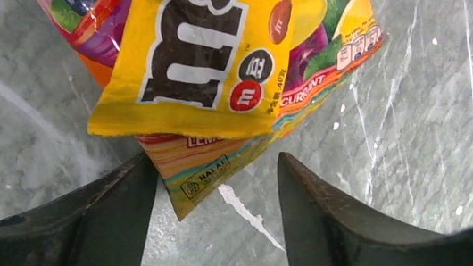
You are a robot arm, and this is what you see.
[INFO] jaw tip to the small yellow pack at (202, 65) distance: 0.059 m
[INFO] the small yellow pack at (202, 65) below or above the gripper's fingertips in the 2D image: above
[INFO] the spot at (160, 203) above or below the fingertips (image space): below
